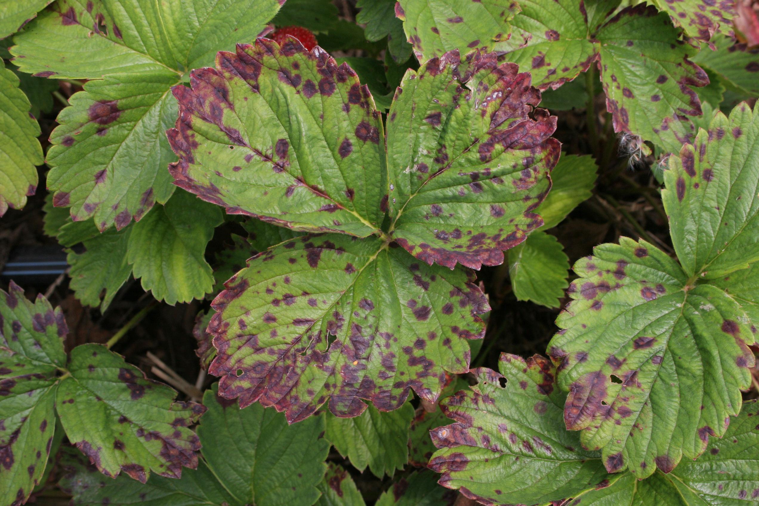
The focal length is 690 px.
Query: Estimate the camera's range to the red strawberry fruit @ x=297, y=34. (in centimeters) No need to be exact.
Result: 21 centimeters
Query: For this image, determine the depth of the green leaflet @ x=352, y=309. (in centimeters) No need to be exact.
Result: 18 centimeters
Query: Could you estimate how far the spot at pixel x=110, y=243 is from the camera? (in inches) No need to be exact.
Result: 9 inches
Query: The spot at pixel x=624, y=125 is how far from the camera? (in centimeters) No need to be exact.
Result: 21 centimeters
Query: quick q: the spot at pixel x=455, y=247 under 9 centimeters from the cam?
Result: No
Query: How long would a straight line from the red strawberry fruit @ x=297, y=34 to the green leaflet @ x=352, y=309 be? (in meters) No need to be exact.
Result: 0.09 meters
